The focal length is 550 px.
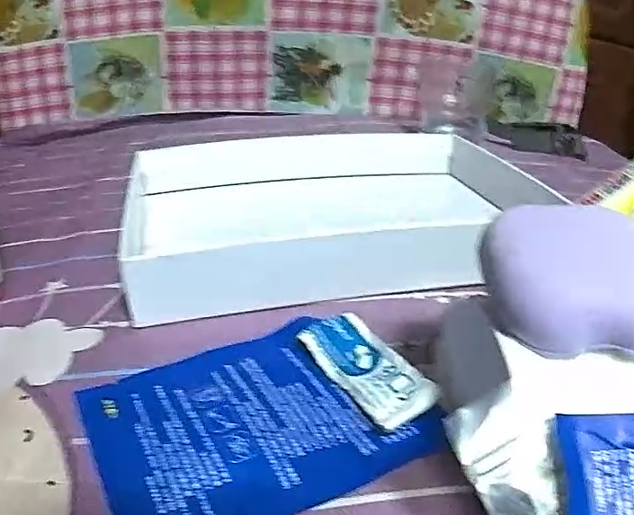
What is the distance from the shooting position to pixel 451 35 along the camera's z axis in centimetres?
62.8

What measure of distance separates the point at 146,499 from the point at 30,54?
0.634m

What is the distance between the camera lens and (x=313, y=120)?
65.6cm

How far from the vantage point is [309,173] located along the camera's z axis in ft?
1.488

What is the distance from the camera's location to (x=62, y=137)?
0.652 meters

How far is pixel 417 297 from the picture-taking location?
0.291m

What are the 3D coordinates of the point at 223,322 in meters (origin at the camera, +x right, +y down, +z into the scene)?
(-0.046, 0.032, 0.269)

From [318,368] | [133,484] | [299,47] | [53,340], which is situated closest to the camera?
[133,484]

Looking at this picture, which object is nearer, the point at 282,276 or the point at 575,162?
the point at 282,276

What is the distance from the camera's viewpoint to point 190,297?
0.263 meters

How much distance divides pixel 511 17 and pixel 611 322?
1.932 ft

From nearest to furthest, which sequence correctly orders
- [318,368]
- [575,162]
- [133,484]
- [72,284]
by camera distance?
1. [133,484]
2. [318,368]
3. [72,284]
4. [575,162]

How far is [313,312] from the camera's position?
276mm

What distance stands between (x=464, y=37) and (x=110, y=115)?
44.8 cm

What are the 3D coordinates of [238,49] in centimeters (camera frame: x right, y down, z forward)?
(-8.9, -25.6, 63.2)

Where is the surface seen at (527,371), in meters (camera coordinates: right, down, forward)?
(0.060, 0.030, 0.146)

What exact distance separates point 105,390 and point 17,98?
0.577 metres

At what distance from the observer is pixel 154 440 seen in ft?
0.621

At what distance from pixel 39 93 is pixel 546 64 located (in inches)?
25.41

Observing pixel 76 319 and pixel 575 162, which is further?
pixel 575 162

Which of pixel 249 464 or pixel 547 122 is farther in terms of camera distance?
pixel 547 122

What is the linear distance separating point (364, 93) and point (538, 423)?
59.9cm

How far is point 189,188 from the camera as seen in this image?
435 mm
